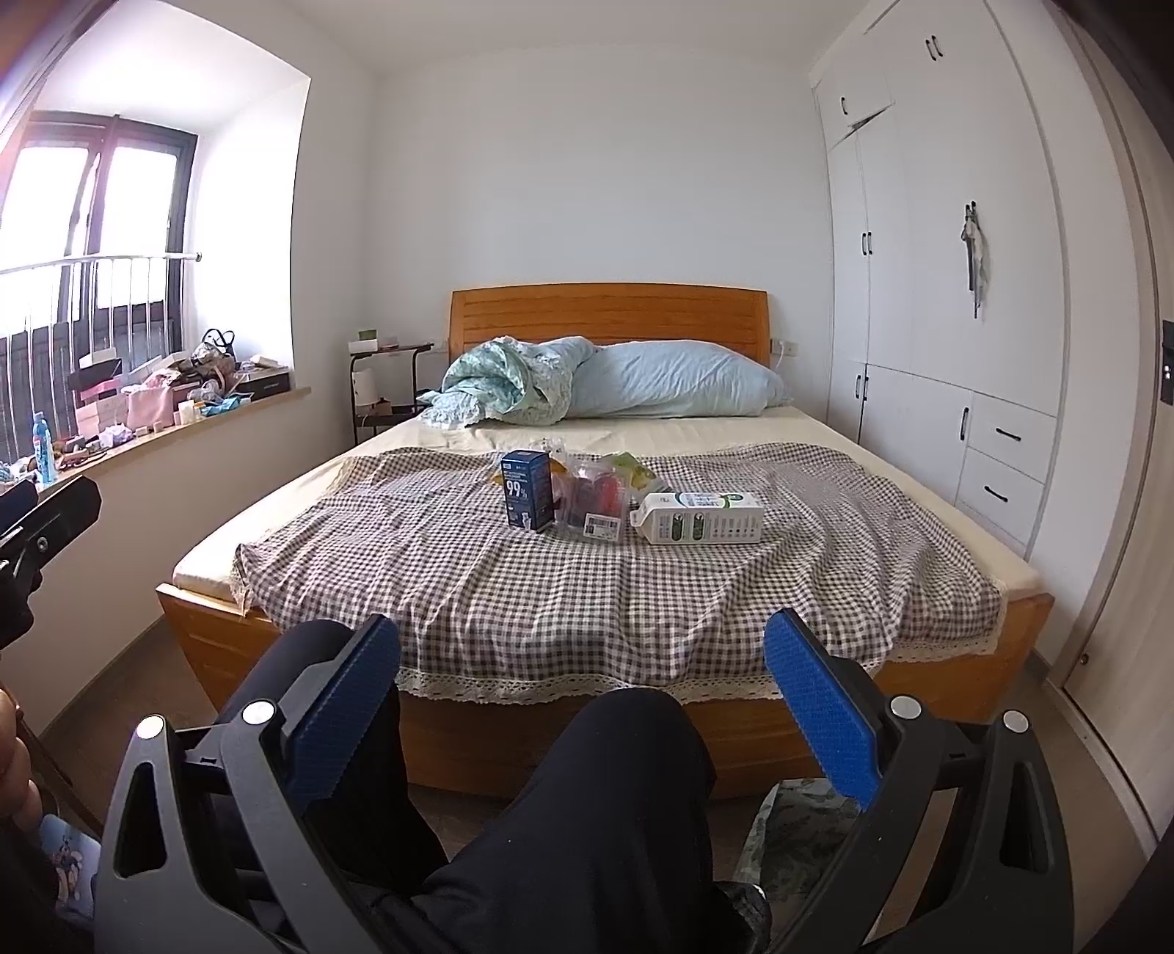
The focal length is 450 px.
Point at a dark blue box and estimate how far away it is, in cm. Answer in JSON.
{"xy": [525, 490], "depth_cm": 74.5}
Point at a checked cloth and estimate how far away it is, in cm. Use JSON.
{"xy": [514, 588], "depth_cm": 60.6}
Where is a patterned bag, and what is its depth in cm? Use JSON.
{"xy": [800, 837], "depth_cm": 50.2}
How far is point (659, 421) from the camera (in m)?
1.691
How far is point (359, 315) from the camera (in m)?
2.268
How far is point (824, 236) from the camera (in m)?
2.069
